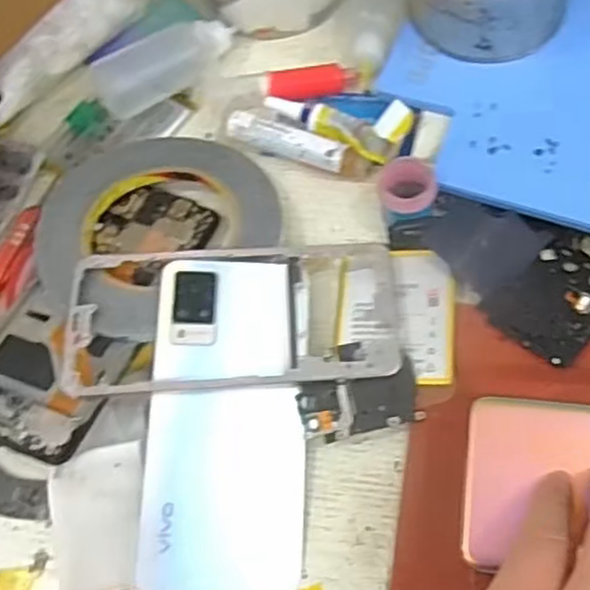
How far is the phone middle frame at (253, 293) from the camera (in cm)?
35.0
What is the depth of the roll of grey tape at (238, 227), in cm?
37.3
